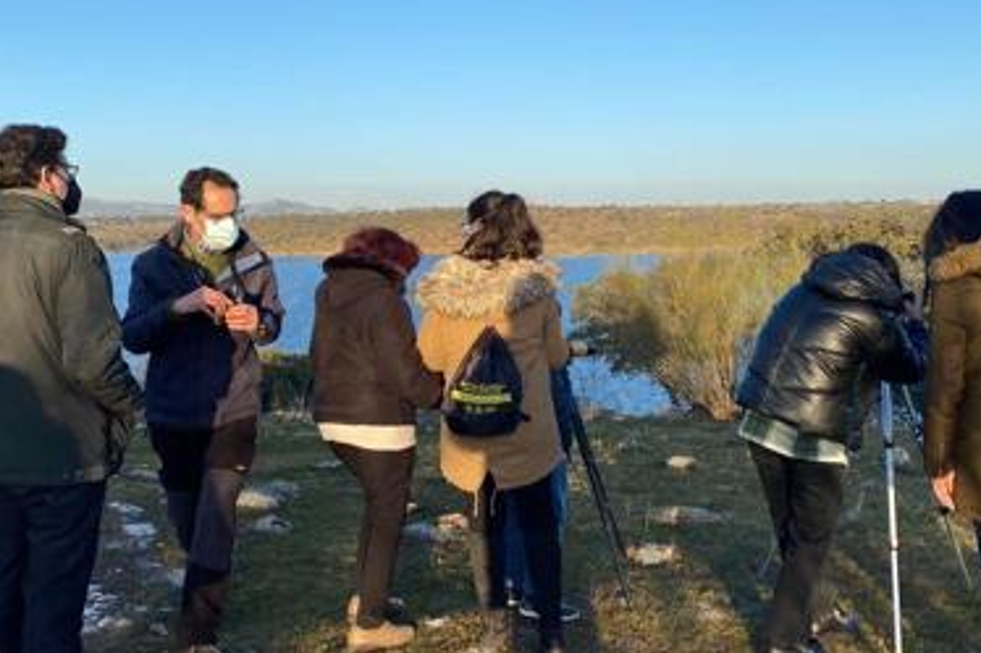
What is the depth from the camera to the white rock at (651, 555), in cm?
646.5
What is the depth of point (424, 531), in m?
6.885
